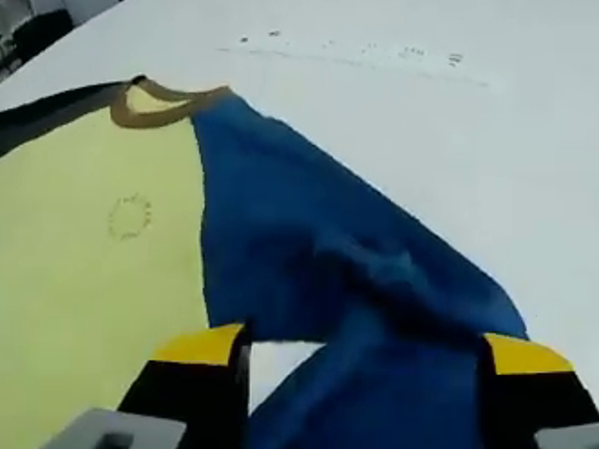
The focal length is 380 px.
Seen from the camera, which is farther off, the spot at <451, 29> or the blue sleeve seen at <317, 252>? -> The spot at <451, 29>.
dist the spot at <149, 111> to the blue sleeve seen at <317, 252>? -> 21.9 centimeters.
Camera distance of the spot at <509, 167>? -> 21.3 centimeters.
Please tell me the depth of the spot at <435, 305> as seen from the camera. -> 15.5 centimeters.
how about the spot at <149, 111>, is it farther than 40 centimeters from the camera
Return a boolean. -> False
